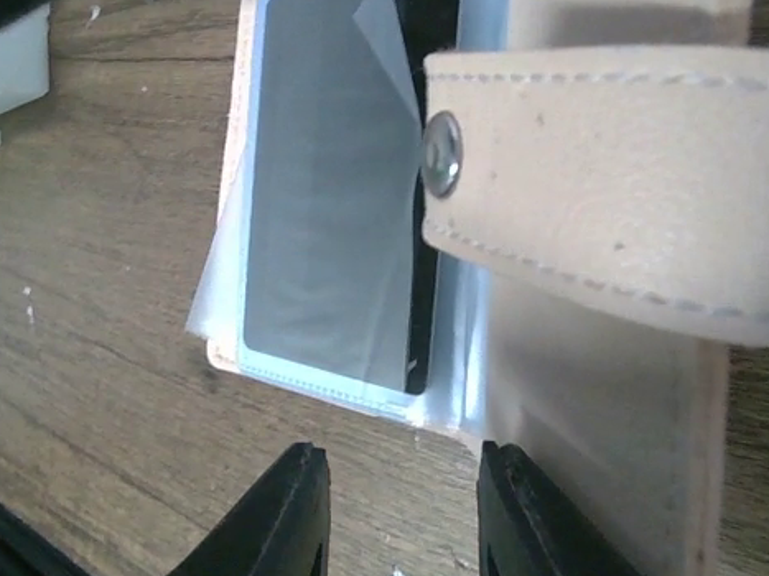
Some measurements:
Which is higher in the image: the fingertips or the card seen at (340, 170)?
the card seen at (340, 170)
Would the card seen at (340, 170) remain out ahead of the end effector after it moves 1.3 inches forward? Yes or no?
yes
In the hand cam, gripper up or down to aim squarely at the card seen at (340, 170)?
up
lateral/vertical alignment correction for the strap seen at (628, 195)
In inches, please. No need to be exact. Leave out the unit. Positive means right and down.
[1, -2]
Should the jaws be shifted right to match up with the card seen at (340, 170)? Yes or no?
no
